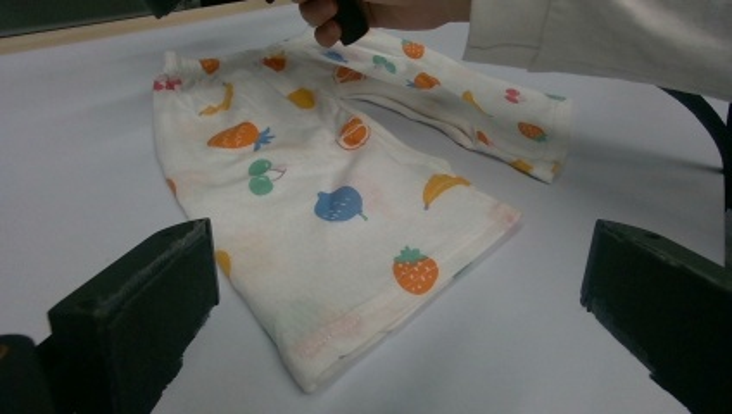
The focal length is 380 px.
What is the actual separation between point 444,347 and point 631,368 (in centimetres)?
8.8

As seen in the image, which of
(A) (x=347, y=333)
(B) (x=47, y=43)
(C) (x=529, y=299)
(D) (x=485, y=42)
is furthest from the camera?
(B) (x=47, y=43)

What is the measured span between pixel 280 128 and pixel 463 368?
0.194 metres

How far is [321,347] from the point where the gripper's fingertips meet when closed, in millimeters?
69

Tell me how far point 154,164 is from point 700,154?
43.9cm

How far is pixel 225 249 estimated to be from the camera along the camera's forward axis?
7.37 inches

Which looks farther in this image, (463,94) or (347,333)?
(463,94)

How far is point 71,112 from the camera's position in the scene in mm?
256

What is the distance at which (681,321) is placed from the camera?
0.208 feet

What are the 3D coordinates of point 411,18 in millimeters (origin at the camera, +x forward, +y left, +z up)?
(267, -33, 135)

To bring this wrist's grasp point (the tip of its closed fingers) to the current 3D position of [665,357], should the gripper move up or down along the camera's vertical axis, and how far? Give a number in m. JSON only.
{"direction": "down", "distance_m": 0.019}

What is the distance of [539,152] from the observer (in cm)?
29.2

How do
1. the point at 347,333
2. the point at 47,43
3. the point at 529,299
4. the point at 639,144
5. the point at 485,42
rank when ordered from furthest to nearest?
1. the point at 47,43
2. the point at 639,144
3. the point at 485,42
4. the point at 529,299
5. the point at 347,333

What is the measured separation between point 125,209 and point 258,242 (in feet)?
0.250

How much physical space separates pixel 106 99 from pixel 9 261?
0.152 metres

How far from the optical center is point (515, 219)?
0.744 ft

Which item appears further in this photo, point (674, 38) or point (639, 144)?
point (639, 144)

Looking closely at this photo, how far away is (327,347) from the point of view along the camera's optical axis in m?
0.153

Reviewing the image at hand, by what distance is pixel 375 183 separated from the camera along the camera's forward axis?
0.772 feet

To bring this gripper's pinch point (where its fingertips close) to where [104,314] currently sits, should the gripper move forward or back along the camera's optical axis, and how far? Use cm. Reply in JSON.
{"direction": "back", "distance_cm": 6.1}

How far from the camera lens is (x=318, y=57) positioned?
0.347 metres

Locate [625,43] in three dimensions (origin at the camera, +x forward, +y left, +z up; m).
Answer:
(0.218, -0.153, 0.096)

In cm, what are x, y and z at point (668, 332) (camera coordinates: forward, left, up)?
(6.5, -5.3, -2.2)

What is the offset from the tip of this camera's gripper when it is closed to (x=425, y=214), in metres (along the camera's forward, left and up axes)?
(0.112, -0.026, 0.003)

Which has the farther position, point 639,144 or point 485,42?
point 639,144

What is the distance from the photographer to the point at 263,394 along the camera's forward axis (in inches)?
5.60

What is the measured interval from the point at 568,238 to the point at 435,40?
319 mm
